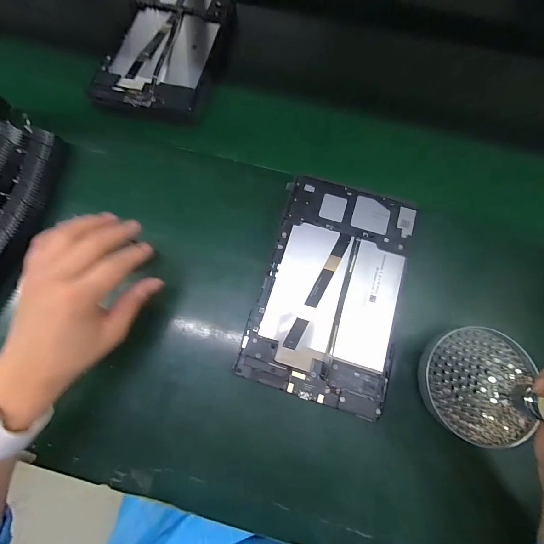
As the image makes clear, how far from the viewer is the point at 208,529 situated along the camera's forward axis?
32.2cm

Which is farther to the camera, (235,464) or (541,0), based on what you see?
(541,0)

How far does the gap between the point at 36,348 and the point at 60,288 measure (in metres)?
0.053

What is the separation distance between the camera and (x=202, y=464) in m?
0.291

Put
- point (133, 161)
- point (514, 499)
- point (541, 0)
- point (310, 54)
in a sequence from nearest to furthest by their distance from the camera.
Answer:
point (514, 499) → point (133, 161) → point (541, 0) → point (310, 54)

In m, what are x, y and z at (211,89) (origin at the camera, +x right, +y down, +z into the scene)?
(-0.089, -0.267, 0.420)

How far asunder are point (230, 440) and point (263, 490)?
5.7cm

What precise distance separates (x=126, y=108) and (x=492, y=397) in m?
0.555

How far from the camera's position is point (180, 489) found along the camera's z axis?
279 mm

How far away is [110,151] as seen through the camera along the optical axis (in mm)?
395

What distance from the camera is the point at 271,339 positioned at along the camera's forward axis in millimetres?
298

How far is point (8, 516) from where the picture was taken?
0.263 m

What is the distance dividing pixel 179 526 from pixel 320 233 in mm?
365

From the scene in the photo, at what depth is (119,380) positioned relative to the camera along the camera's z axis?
1.028ft

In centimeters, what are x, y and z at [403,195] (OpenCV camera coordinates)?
(26.6, -15.5, 58.1)

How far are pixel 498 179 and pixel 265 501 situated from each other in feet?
1.761

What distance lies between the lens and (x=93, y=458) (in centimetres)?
28.9

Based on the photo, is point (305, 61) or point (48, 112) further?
point (305, 61)

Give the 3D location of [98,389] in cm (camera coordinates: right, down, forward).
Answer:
(-18.6, 12.6, 30.7)

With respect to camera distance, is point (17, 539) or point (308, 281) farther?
point (17, 539)

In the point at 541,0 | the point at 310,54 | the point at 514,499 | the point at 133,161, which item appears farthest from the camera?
the point at 310,54

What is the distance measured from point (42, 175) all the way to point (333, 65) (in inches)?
33.31

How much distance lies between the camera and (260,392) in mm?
326
